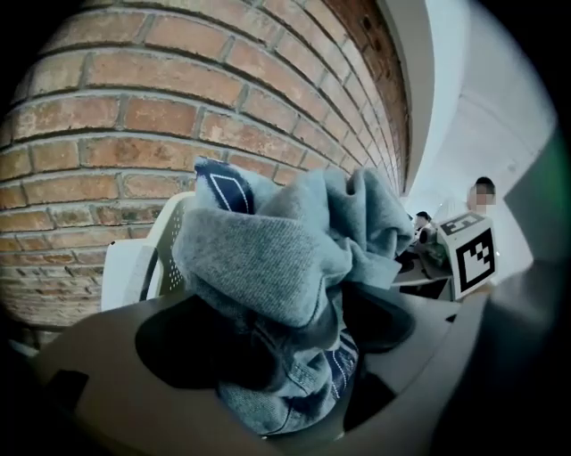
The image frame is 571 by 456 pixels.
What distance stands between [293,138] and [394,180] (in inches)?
52.61

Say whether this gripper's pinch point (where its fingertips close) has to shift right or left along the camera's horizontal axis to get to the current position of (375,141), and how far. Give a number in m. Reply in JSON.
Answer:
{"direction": "right", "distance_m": 0.357}

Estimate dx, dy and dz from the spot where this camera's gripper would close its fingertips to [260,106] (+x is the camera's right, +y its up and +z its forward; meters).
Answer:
(-0.048, 0.251, 0.069)

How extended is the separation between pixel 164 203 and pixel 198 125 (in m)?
0.15

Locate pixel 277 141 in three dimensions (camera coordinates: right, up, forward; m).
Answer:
(-0.012, 0.170, 0.246)

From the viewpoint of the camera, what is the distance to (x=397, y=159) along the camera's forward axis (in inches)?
28.62

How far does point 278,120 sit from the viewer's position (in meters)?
0.21

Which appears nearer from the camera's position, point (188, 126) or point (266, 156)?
point (188, 126)

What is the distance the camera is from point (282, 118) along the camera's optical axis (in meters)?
0.21

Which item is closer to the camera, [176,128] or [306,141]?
[176,128]

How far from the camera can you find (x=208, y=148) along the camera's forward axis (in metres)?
0.18

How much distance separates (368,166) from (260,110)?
578mm

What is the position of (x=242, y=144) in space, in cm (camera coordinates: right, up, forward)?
(-7.4, 14.4, 21.4)

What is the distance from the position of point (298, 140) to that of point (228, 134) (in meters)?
0.15

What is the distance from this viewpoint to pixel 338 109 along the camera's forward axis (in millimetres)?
255

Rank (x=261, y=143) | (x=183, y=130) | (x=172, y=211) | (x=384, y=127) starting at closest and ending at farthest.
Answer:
1. (x=172, y=211)
2. (x=183, y=130)
3. (x=261, y=143)
4. (x=384, y=127)

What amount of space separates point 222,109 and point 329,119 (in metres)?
0.24

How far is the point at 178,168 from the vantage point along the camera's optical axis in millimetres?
178

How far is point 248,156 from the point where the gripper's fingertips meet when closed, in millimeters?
237

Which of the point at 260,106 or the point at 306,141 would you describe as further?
the point at 306,141

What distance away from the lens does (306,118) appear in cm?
23.8

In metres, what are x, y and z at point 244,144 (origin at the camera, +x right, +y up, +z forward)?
(-0.070, 0.145, 0.216)

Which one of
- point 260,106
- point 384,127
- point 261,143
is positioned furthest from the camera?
point 384,127

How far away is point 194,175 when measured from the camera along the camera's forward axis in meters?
0.20

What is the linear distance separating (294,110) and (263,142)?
0.290 ft

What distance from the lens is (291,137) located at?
10.05 inches
